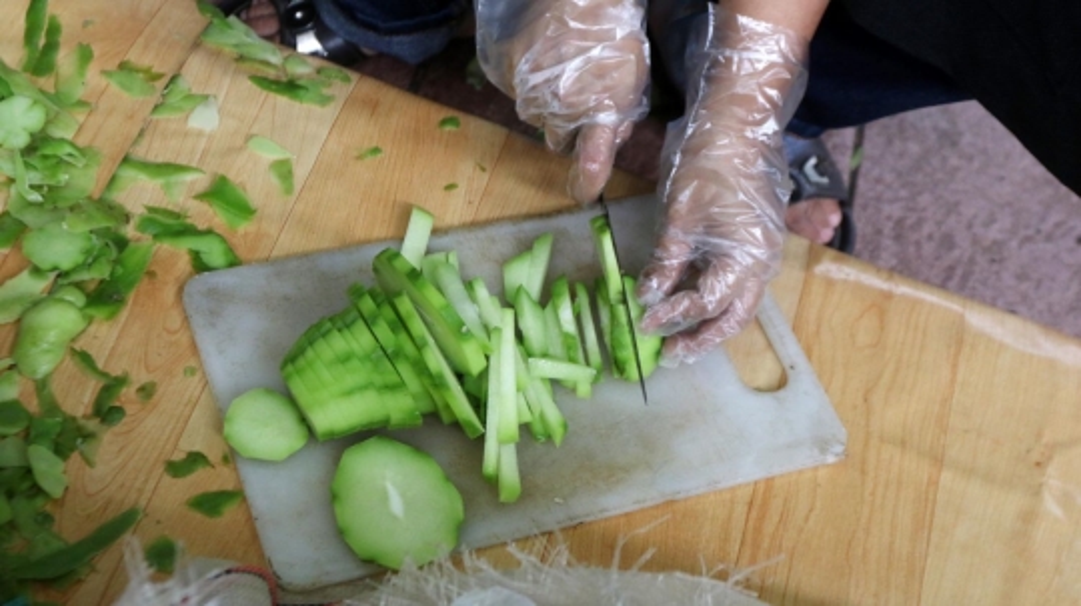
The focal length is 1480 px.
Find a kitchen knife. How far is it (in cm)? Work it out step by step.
Pixel: (625, 299)
Opposite edges: (601, 193), (647, 403)
Apparent span = sqrt((647 - 601)^2 + (403 - 193)^2) = 215 px
Real span ≈ 14.5 cm
Depth = focal length * real span / apparent span = 1480 * 14.5 / 215 = 99.8 cm
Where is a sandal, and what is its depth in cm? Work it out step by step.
Pixel: (819, 185)
Opposite edges: (793, 135), (853, 249)
Apparent span = sqrt((853 - 793)^2 + (249 - 135)^2) = 129 px
Real span ≈ 12.2 cm
Depth = focal length * real span / apparent span = 1480 * 12.2 / 129 = 140.0 cm
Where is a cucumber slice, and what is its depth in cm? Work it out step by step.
Pixel: (439, 367)
Opposite edges: (399, 295), (477, 435)
Apparent span = sqrt((477 - 399)^2 + (435 - 295)^2) = 160 px
Real span ≈ 10.4 cm
Depth = focal length * real span / apparent span = 1480 * 10.4 / 160 = 96.2 cm
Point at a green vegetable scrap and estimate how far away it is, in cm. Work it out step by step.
Pixel: (47, 335)
Opposite edges: (23, 375), (69, 301)
Apparent span = sqrt((69 - 23)^2 + (375 - 301)^2) = 87 px
Real span ≈ 5.7 cm
Depth = focal length * real span / apparent span = 1480 * 5.7 / 87 = 97.0 cm
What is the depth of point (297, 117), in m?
1.081
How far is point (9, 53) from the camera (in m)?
1.073
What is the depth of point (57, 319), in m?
0.967
